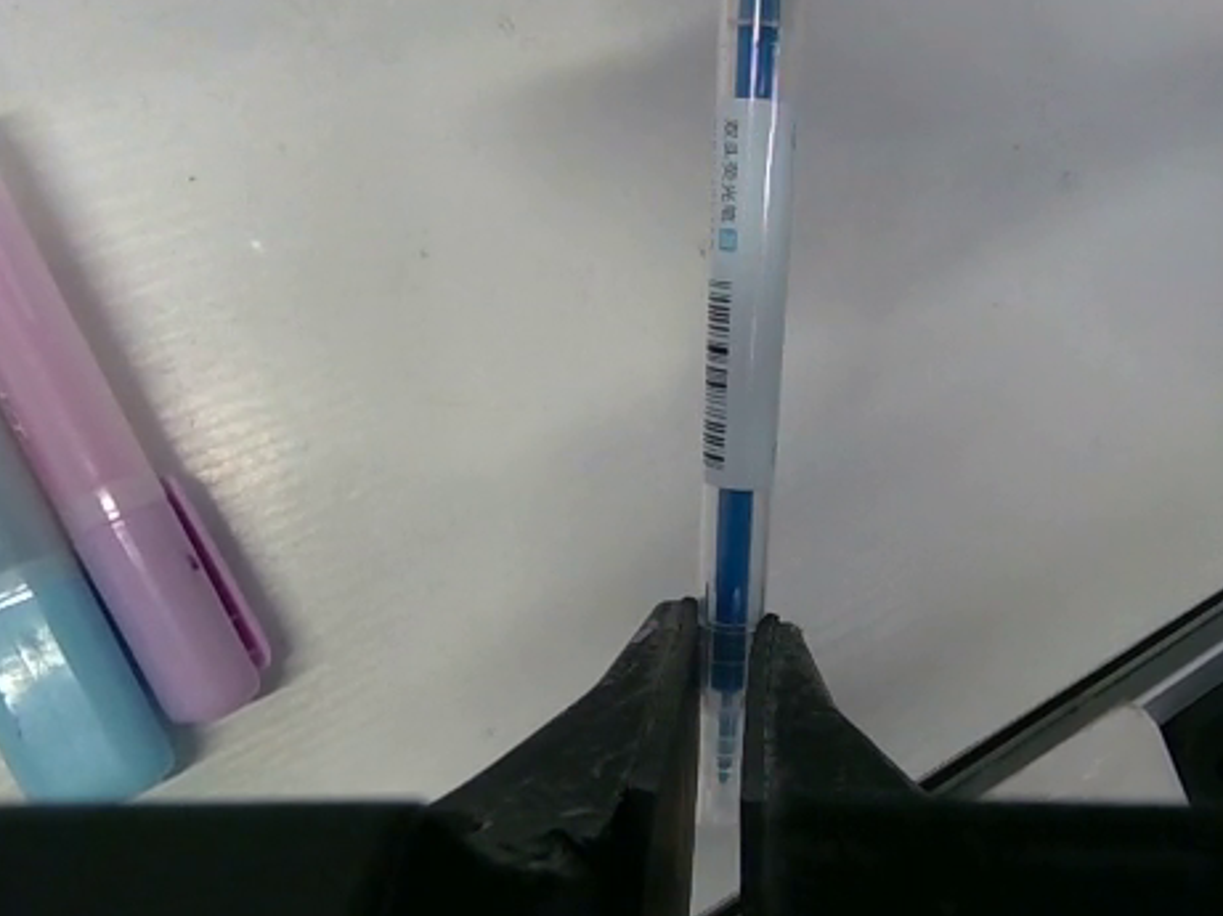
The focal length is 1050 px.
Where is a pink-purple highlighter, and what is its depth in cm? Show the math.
Pixel: (181, 614)
Opposite edges: (16, 432), (107, 382)
Apparent span = sqrt((107 - 16)^2 + (432 - 382)^2) = 104 px
Physical span: about 1.7 cm
Depth = focal length * physical span / apparent span = 1050 * 1.7 / 104 = 17.2 cm
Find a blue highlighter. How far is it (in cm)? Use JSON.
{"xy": [11, 606], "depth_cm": 17.8}
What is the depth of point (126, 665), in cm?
18.7
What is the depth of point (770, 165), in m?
0.126
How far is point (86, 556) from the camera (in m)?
0.183
